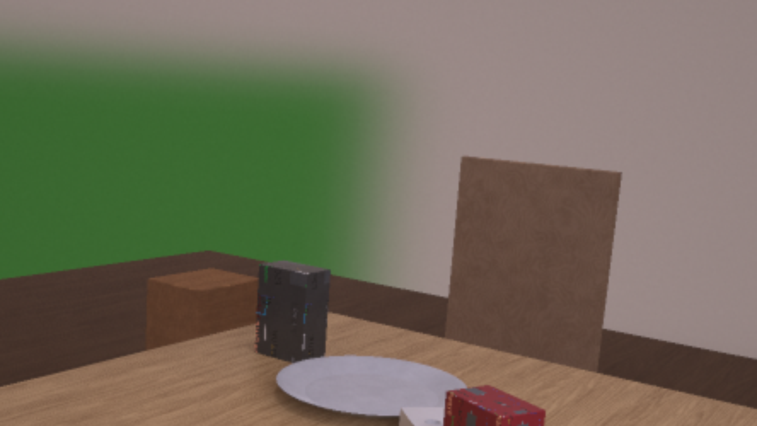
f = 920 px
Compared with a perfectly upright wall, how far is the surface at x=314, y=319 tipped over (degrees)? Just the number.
0
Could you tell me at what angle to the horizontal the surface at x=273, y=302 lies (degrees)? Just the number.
90
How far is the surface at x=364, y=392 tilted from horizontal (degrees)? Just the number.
0
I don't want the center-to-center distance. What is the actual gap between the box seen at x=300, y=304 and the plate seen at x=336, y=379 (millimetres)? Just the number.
30
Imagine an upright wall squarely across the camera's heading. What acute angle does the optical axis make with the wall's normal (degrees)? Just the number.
7
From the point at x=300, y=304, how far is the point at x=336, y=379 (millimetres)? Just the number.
118
